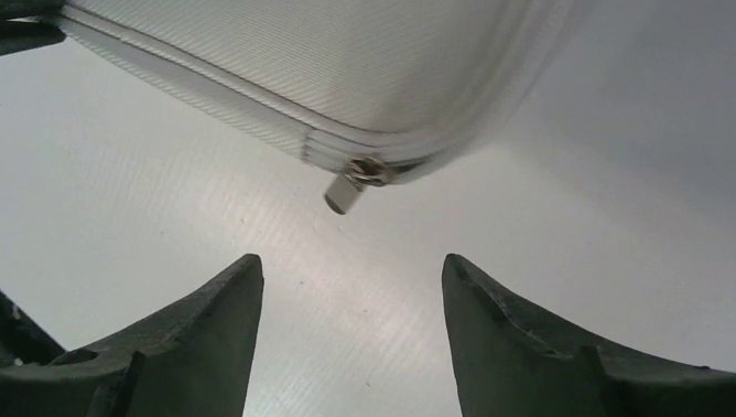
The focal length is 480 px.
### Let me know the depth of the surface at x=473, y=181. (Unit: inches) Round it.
approximately 9 inches

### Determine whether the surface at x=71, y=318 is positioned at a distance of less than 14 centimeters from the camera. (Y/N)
N

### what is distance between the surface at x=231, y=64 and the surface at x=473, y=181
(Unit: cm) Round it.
approximately 12 centimeters

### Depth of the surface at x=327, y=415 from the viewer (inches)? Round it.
approximately 11 inches

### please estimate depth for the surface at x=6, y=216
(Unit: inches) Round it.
approximately 13 inches

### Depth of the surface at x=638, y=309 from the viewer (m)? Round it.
approximately 0.21 meters

